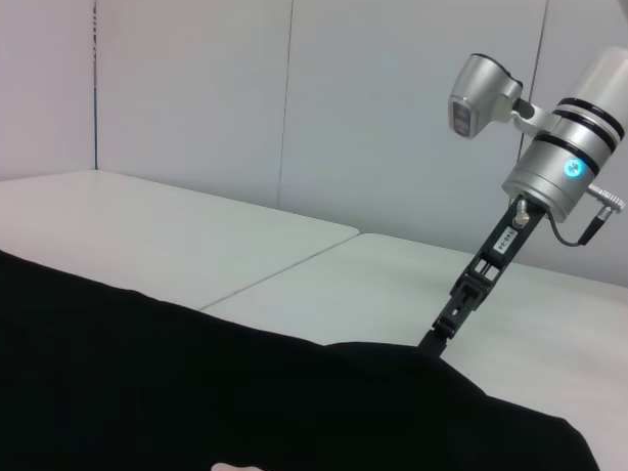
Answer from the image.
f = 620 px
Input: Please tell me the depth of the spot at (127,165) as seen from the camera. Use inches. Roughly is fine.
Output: Roughly 44 in.
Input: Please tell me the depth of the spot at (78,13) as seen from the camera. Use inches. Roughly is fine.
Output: Roughly 41 in.
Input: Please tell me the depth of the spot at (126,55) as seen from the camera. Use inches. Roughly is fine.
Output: Roughly 42 in.
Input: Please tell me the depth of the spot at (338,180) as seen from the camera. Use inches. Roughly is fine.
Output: Roughly 38 in.
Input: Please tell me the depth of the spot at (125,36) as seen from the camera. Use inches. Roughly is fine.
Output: Roughly 42 in.
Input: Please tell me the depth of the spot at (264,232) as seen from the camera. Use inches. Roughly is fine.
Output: Roughly 35 in.
